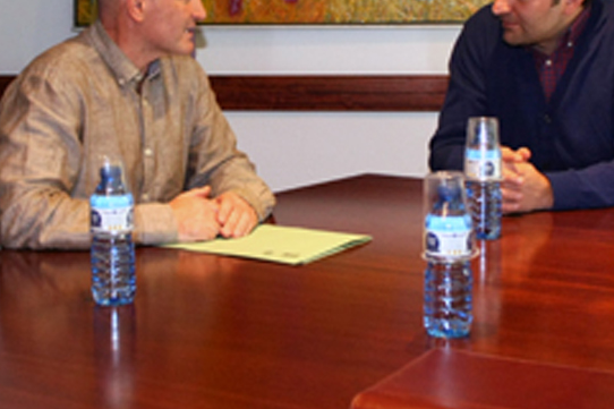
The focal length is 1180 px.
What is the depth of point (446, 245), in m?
1.673
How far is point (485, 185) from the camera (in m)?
2.342
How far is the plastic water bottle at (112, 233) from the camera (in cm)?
184.2
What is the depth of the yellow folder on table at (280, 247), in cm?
225.0
